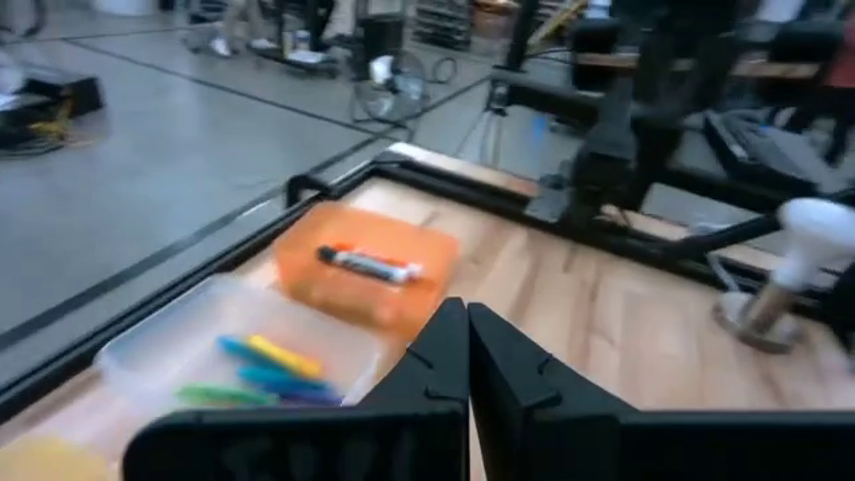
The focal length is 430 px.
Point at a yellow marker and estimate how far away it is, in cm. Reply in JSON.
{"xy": [289, 360], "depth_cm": 39.9}
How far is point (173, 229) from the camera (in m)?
2.080
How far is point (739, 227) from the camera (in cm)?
59.3
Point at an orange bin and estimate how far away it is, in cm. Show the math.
Position in the image: (381, 305)
Opposite edges: (277, 239), (442, 292)
Size in pixels = √((442 - 277)² + (292 - 239)²) = 173 px
Real size ≈ 19.9 cm
Depth = focal length × real size / size in pixels = 430 × 19.9 / 173 = 49.5 cm
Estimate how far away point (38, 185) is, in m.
2.228
